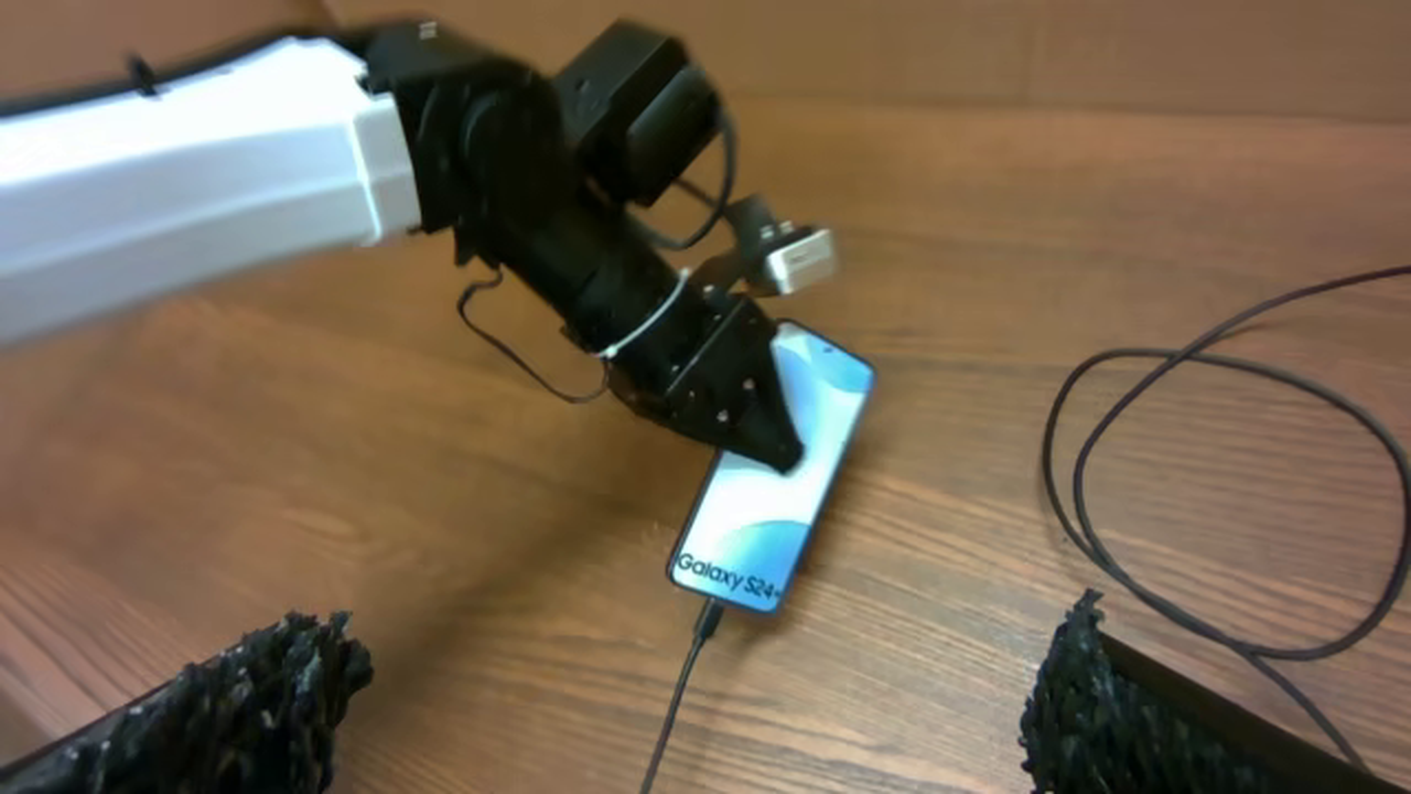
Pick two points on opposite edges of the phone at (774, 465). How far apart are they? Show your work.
Real size ≈ 16.4 cm
Edge pixels: (718, 599), (827, 341)
Apparent size = sqrt((827 - 718)^2 + (599 - 341)^2) = 280 px
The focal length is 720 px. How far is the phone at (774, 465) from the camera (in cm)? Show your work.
Depth = focal length * real size / apparent size = 720 * 16.4 / 280 = 42.2 cm
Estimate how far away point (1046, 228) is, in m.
0.557
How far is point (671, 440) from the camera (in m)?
0.549
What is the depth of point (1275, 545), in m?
0.407
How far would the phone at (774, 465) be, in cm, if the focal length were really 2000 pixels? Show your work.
Depth = focal length * real size / apparent size = 2000 * 16.4 / 280 = 117.1 cm
